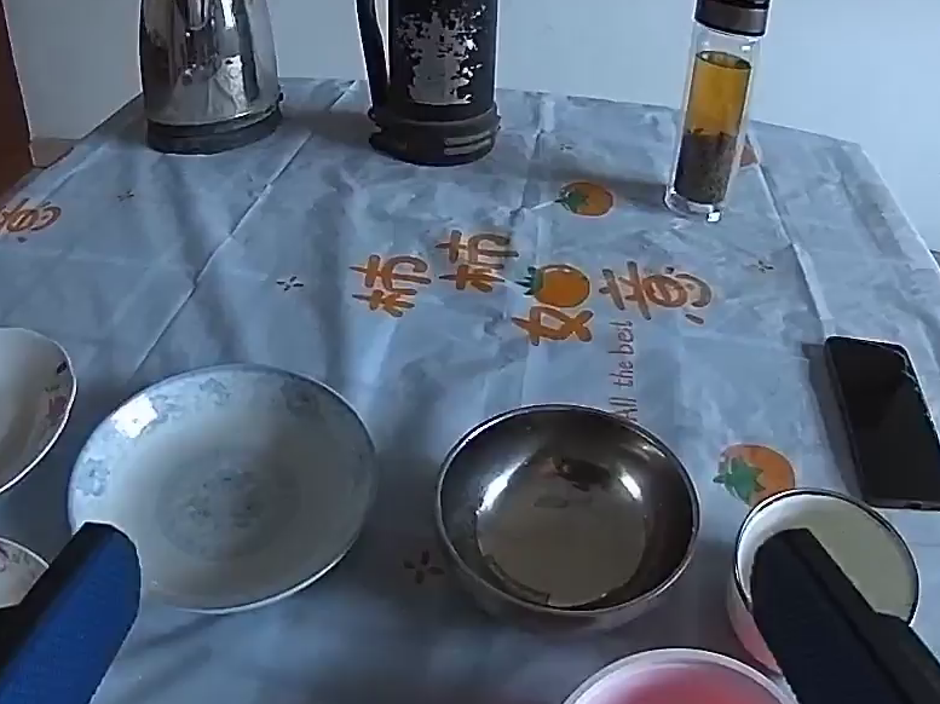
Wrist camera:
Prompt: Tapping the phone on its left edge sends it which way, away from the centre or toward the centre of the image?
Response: away from the centre

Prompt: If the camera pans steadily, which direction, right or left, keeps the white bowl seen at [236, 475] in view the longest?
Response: left

